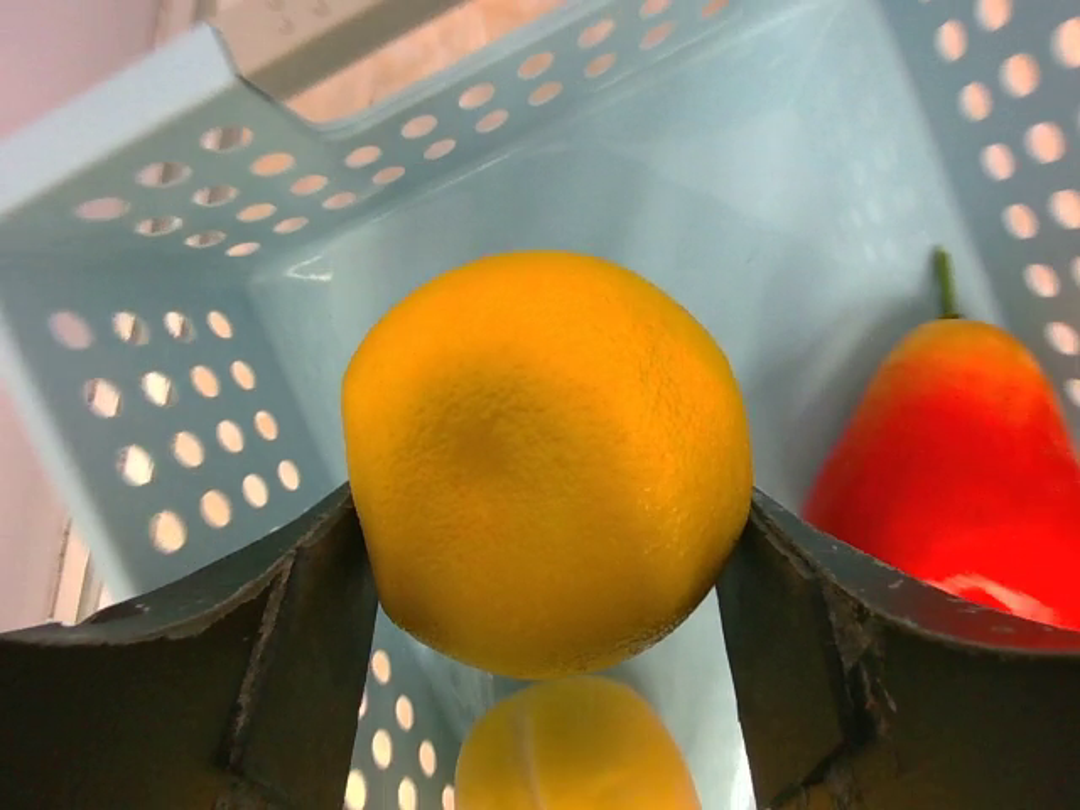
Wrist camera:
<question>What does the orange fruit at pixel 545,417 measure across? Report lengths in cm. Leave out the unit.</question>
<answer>6.4</answer>
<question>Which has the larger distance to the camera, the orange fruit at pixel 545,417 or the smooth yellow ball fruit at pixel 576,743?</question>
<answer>smooth yellow ball fruit</answer>
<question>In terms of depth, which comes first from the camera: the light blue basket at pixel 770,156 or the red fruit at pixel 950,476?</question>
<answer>red fruit</answer>
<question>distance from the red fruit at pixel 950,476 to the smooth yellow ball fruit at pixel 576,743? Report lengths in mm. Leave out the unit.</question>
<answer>105</answer>
